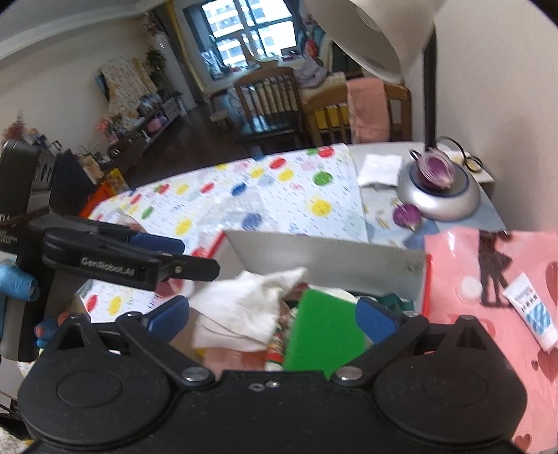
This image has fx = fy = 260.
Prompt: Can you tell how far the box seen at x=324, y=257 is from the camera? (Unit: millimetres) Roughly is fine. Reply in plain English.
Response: It's roughly 314 mm from the lens.

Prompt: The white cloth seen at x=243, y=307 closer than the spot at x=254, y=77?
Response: Yes.

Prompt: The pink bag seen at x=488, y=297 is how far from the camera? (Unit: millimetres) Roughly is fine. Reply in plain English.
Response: Around 257 mm.

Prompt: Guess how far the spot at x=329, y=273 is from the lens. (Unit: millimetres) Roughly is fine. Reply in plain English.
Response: 335 mm from the camera.

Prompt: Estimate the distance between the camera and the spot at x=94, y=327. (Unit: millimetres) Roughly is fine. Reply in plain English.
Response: I'd estimate 78 mm.

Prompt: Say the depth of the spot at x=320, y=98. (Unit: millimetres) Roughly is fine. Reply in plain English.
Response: Looks like 878 mm.

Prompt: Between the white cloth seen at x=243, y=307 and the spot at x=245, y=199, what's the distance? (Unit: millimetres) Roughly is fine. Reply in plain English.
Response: About 354 mm.

